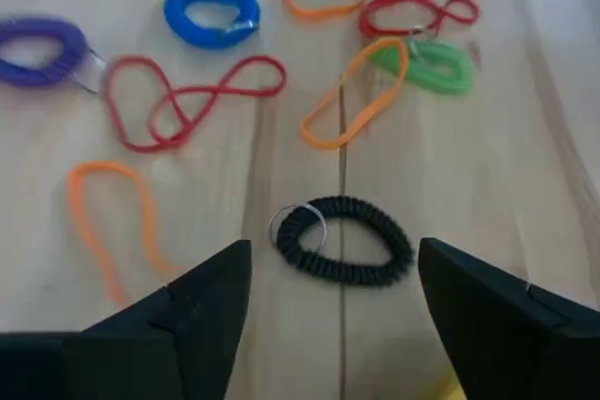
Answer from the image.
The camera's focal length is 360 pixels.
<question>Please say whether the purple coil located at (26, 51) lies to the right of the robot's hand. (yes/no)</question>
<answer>No</answer>
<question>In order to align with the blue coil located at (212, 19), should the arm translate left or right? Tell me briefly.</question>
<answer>For the blue coil located at (212, 19), it's left.</answer>
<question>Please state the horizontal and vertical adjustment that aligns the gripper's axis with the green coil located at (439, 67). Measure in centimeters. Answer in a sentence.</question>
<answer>It's 6.5 cm right and 5.4 cm up in the gripper's frame.</answer>
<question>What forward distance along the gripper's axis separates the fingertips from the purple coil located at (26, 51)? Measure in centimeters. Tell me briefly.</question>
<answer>10.1 cm ahead.</answer>
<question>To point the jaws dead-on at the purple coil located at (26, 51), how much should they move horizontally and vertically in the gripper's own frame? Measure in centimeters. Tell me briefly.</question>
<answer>It's 15.5 cm left and 6.2 cm up.</answer>
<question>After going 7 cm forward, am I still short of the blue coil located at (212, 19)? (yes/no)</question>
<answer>Yes</answer>
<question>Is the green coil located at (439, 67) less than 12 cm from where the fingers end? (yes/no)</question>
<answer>No</answer>
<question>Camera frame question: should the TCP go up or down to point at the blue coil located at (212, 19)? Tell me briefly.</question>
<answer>In the picture, up.</answer>
